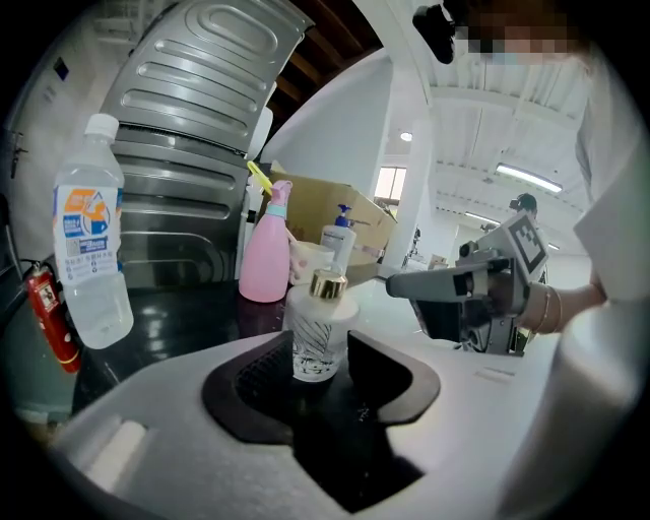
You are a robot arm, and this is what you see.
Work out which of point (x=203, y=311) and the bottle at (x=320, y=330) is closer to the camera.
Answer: The bottle at (x=320, y=330) sits closer.
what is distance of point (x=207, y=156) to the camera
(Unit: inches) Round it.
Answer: It's 13 in away.
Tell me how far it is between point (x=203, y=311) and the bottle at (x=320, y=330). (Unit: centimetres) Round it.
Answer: I'd say 17 cm.
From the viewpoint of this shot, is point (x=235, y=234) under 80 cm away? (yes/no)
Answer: yes
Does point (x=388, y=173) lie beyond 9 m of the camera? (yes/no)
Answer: no
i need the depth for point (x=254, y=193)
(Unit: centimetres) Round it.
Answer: 101 cm.
